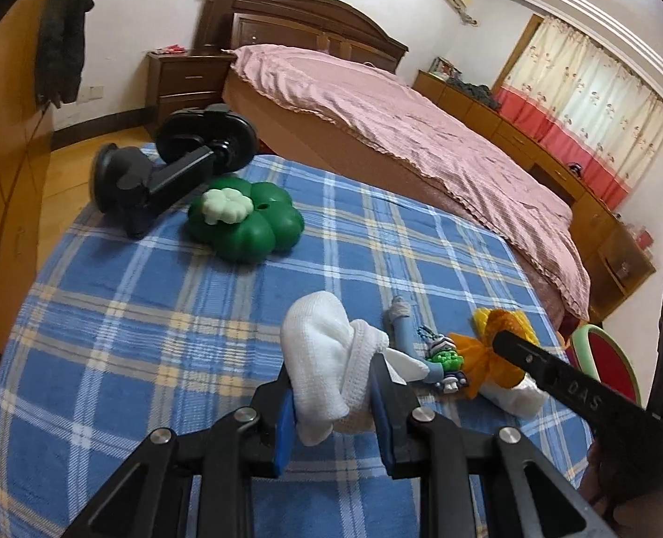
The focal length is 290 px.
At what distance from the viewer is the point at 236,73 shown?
119.9 cm

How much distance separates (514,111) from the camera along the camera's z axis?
2313mm

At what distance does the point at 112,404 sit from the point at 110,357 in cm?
2.9

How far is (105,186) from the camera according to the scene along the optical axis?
0.17 metres

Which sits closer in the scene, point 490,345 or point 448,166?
point 490,345

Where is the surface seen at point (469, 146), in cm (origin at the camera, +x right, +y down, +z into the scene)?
(72.6, -66.8, 131.1)

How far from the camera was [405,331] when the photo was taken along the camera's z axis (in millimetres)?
198

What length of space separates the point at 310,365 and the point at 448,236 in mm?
312

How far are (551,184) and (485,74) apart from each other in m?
1.58

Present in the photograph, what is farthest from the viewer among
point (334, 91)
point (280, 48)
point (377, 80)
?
point (377, 80)

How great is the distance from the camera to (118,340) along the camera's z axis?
0.14 meters

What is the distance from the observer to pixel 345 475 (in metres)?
0.13

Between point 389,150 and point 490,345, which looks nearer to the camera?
point 490,345

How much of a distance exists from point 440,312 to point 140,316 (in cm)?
24.0

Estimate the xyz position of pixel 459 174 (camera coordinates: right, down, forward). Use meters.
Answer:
(0.395, -0.300, 0.800)

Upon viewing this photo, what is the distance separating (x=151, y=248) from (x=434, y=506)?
22.7cm

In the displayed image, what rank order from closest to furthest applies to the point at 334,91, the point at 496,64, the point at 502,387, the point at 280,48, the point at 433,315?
the point at 502,387 < the point at 433,315 < the point at 334,91 < the point at 280,48 < the point at 496,64

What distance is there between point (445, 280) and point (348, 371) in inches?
8.38

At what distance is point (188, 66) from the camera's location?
107.9 centimetres

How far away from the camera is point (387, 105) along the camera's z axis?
4.260 feet

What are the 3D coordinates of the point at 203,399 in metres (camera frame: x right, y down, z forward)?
(-0.071, 0.070, 0.135)

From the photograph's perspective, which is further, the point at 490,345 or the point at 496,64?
the point at 496,64

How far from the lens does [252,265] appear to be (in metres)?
0.21
